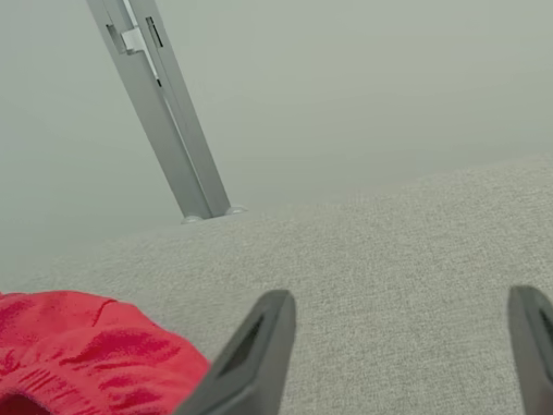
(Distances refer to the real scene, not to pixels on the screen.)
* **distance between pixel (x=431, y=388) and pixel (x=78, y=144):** 0.674 m
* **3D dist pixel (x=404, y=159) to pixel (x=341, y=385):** 0.537 m
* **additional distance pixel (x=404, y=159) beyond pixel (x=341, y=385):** 0.494 m
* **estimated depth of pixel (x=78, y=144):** 0.794 m
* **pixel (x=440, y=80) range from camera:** 0.686 m
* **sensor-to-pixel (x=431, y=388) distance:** 0.227 m
